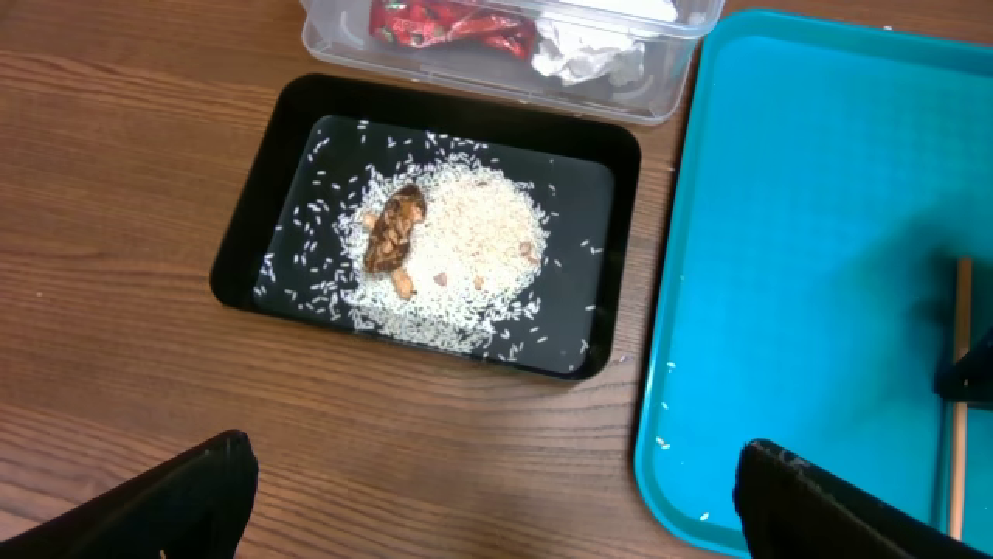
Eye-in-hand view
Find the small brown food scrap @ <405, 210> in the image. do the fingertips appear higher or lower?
In the image, the fingertips appear lower than the small brown food scrap @ <405, 210>.
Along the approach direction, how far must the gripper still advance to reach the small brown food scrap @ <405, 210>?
28.2 centimeters from the fingertips.
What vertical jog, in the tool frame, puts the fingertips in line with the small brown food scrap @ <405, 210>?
Shift 4.3 centimeters down.
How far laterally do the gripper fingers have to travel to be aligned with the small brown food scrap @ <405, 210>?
Close to 6.7 centimeters left.
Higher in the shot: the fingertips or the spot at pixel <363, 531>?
The fingertips are higher in the shot.
